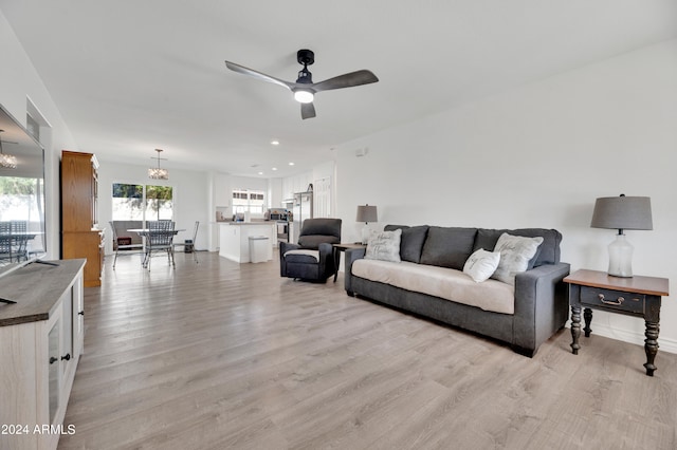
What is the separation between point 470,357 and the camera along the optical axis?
2246 millimetres

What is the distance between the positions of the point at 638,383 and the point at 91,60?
16.5ft

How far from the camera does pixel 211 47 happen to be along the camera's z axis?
8.00 ft

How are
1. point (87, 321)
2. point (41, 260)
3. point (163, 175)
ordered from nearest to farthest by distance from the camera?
point (41, 260)
point (87, 321)
point (163, 175)

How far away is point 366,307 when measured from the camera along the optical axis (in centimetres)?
343

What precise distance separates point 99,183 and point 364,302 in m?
8.01

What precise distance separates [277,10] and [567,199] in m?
3.07

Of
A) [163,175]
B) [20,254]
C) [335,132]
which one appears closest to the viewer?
[20,254]

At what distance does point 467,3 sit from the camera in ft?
6.37

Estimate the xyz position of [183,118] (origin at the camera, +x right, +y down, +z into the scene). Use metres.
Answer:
(-2.25, -1.54, 4.18)

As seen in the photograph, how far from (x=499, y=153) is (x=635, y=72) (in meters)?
1.21

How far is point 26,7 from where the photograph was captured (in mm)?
1980

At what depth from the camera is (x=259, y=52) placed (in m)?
2.51

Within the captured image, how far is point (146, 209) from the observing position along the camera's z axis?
27.2 ft

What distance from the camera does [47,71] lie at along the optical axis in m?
2.85

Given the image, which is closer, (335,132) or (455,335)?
(455,335)

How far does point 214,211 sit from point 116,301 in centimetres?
556

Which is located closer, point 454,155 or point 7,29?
point 7,29

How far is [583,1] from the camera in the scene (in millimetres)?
1924

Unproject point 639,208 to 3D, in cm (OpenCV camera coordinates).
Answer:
(231, -13, 221)

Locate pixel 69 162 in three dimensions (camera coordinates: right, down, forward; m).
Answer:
(-3.84, -0.90, 4.11)

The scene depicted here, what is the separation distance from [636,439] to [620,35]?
111 inches

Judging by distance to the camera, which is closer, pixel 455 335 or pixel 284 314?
pixel 455 335
